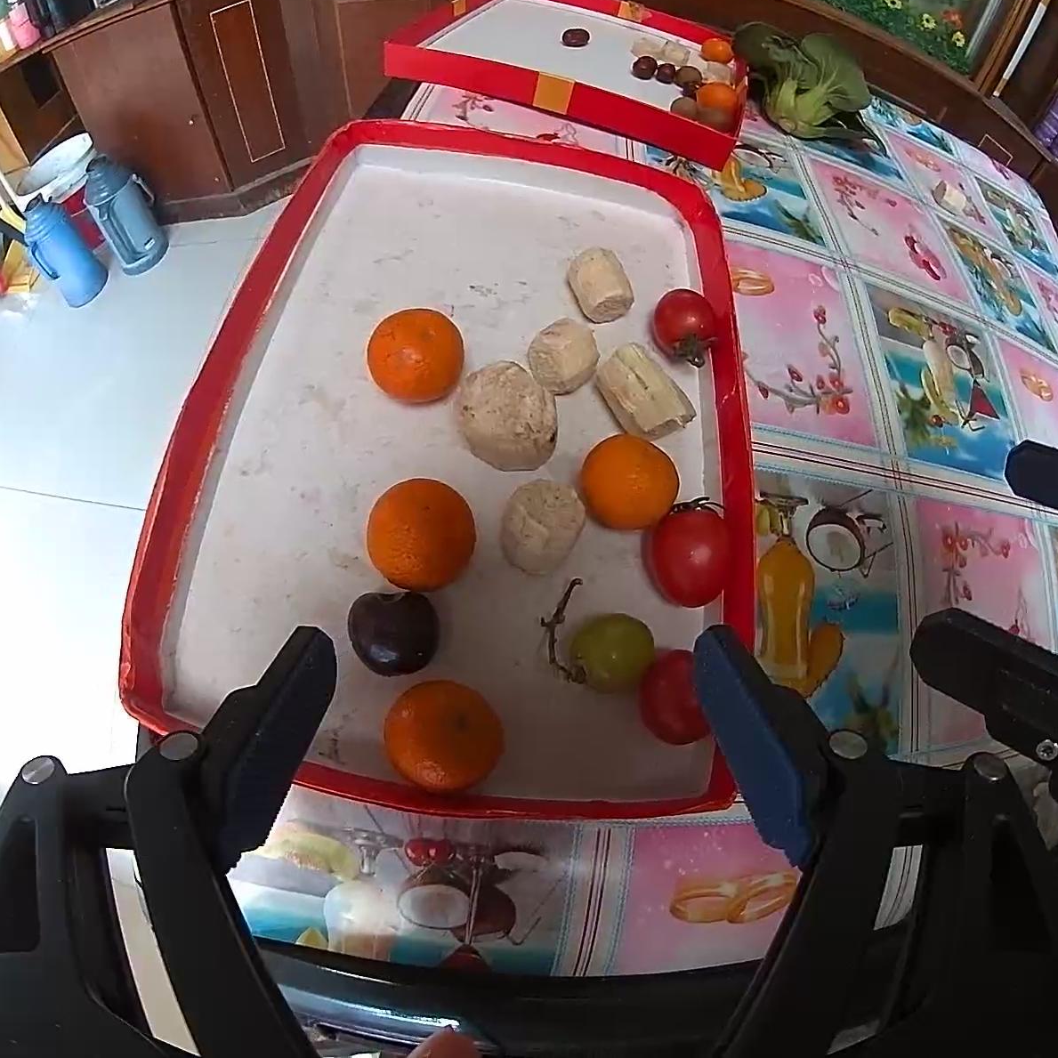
### Should a planner that only sees the left half of the picture be able to grasp the red tray at x=211, y=417?
yes

### To close the gap between the dark fruit at x=394, y=630 and the green fruit at x=611, y=650 by moving only the dark fruit at x=394, y=630, which way should the arm slide it in the image, right or left?
right

### If you counted objects on each side of the photo's vertical midline, which side's count, right or left, would leave out the red tray at x=211, y=417?
right

### To make the dark fruit at x=394, y=630's bounding box enclose the green fruit at x=611, y=650 as well, do you extend it on the left or right side?
right

